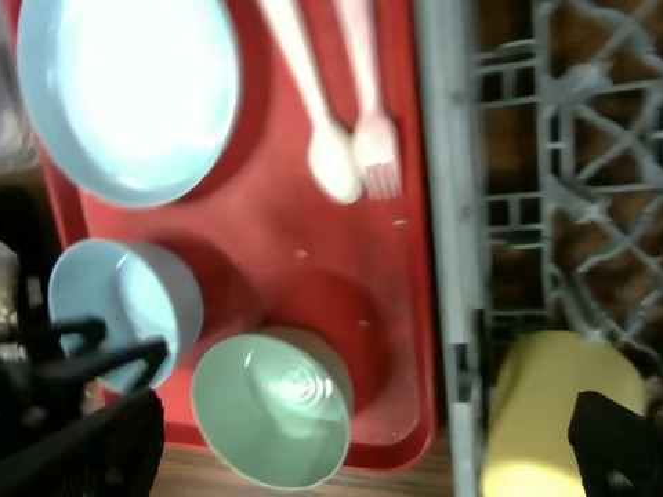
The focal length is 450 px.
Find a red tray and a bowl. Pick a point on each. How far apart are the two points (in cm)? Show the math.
Red tray: at (316, 264), depth ≈ 31.9 cm
Bowl: at (123, 283), depth ≈ 36.9 cm
Offset across the image ≈ 16.7 cm
Depth offset = 36.9 − 31.9 = 5.0 cm
Distance = √(offset across the image² + depth offset²) = √(16.7² + 5.0²) = 17.4 cm
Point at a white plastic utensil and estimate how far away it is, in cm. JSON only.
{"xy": [332, 159], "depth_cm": 29.0}
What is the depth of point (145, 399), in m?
0.088
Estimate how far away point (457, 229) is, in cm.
18.8
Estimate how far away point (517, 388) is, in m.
0.224
